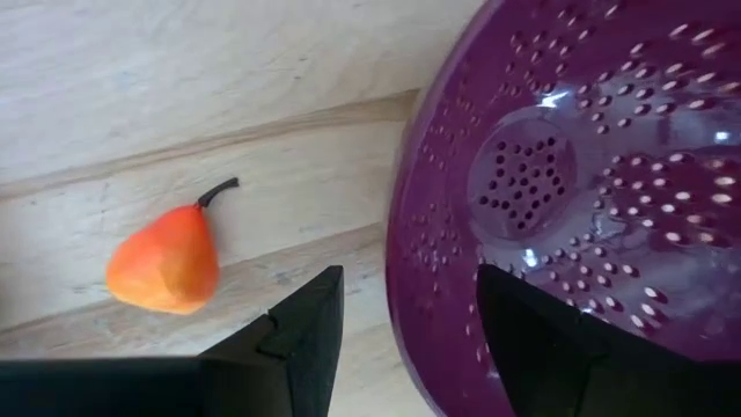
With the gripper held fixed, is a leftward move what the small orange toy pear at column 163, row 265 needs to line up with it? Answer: No
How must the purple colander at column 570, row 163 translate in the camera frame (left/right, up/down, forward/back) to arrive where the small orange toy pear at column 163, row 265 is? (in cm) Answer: 14.2 cm to the left, 3.5 cm down, 3.7 cm back
